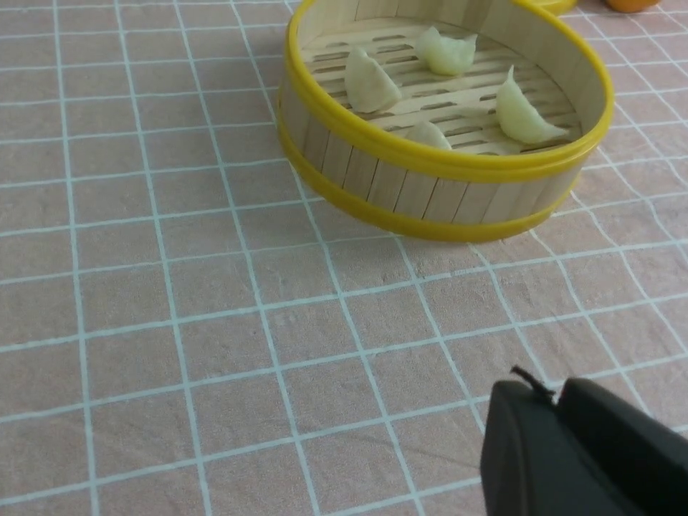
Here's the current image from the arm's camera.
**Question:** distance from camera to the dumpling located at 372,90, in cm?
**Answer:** I'd estimate 42.9 cm.

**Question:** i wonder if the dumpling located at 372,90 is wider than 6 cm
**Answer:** no

